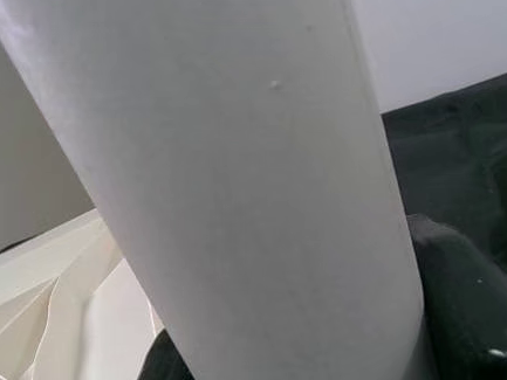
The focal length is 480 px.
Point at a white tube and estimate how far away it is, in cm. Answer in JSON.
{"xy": [204, 97], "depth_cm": 5.2}
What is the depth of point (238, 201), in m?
0.053
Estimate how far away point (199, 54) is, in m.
0.052
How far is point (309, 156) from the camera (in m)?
0.053
